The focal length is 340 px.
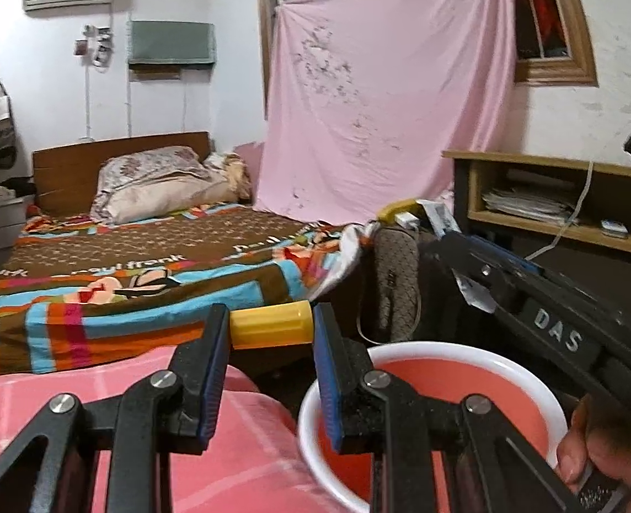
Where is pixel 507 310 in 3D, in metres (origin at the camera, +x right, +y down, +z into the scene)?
(0.070, 0.020, 0.109)

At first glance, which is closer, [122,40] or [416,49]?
[416,49]

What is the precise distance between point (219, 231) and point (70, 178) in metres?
1.447

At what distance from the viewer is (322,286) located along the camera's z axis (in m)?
0.851

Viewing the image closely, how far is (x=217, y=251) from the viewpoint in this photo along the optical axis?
1154 mm

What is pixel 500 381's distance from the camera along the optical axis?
0.355 m

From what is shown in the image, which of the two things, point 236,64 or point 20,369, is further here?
point 236,64

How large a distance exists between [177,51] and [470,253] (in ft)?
9.262

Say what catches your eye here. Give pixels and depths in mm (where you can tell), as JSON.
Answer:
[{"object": "patterned bag", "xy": [396, 288], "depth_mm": 919}, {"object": "wooden desk shelf", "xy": [573, 233]}, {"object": "window", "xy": [541, 17]}, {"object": "yellow plastic cylinder", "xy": [272, 325], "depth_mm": 112}, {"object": "colourful striped blanket", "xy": [142, 283]}]

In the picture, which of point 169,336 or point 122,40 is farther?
point 122,40

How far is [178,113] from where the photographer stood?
2.396 metres

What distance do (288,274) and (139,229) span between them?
44.71 inches

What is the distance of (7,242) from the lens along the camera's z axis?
142.4 cm

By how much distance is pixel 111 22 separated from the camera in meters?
1.831

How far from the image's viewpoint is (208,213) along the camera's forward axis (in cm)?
183.6

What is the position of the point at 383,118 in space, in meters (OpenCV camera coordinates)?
(0.285, -0.541, 1.264)

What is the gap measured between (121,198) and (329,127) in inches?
50.44

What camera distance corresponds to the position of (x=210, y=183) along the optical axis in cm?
209.1
